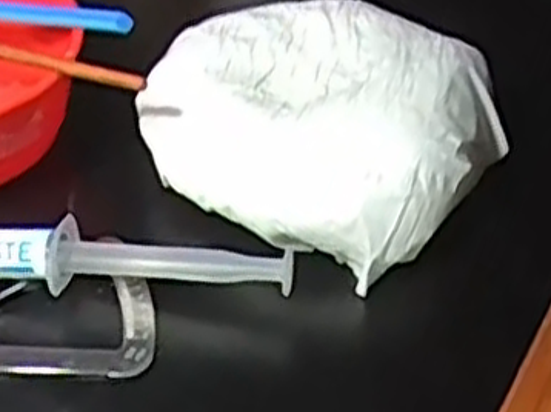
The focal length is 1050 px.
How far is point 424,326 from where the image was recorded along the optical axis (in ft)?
1.152

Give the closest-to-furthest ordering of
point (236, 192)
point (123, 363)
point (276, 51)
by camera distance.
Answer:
point (123, 363) < point (236, 192) < point (276, 51)

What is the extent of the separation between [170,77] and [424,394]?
0.491ft

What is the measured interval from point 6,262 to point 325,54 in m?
0.142

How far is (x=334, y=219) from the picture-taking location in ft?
1.135

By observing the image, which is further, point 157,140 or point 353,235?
point 157,140

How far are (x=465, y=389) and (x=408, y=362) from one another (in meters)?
0.020

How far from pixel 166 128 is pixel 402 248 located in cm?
9.5

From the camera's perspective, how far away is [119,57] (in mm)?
729

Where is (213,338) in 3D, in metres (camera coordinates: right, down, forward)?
(-0.021, 0.044, 0.348)

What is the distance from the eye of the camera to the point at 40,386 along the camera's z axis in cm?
32.1

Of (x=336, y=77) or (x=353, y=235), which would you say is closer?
(x=353, y=235)

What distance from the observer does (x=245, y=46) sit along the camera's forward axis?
15.73 inches

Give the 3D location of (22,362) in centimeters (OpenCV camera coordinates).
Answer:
(-8.0, 5.0, 32.7)

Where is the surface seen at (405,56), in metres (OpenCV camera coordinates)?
(0.046, -0.053, 0.382)

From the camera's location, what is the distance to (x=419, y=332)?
1.150 ft

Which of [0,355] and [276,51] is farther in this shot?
[276,51]

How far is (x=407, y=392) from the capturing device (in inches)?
13.39

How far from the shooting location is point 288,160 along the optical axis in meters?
0.356

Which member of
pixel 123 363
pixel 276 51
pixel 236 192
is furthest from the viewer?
pixel 276 51

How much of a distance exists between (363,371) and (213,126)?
99mm

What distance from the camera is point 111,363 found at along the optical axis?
0.328m

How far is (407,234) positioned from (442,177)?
2.2 centimetres
